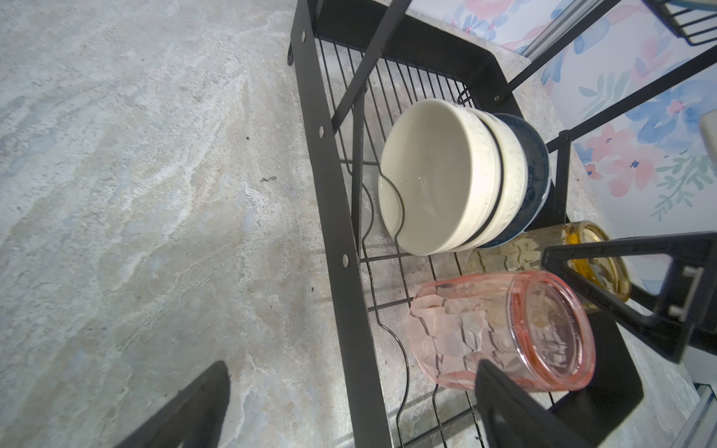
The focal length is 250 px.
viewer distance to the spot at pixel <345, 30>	27.8 cm.
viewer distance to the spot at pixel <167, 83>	21.4 cm.
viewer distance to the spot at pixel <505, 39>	59.3 cm.
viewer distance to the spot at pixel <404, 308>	23.9 cm.
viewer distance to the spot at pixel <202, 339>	16.7 cm.
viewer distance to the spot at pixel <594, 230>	20.3 cm.
